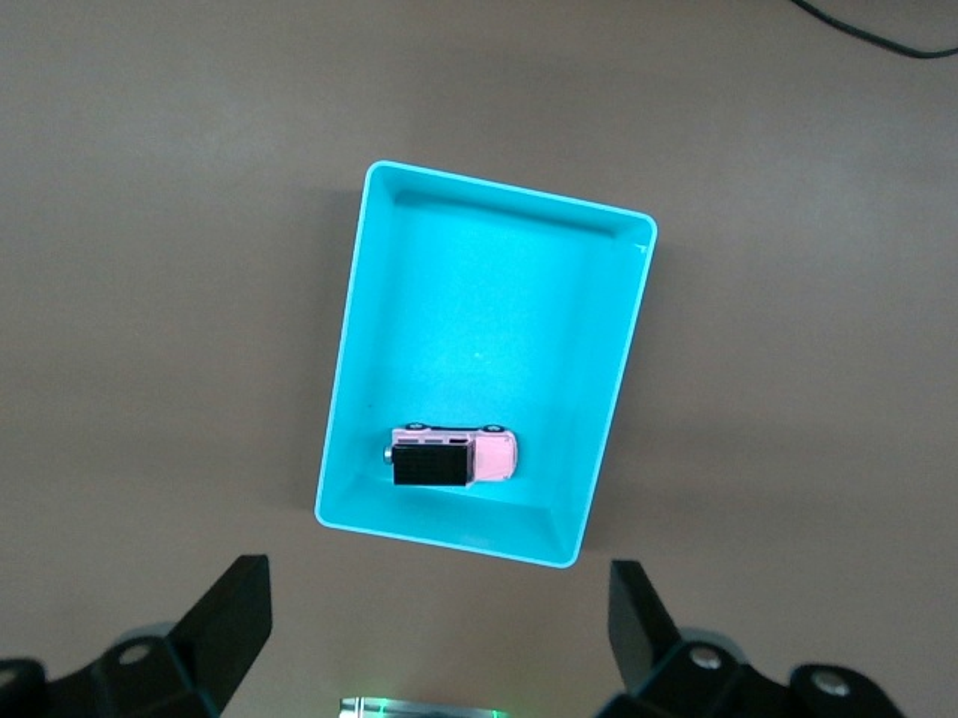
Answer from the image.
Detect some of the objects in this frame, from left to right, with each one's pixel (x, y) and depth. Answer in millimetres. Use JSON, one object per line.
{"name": "pink toy car", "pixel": [419, 453], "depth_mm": 519}
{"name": "blue plastic tray", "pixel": [470, 301], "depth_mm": 550}

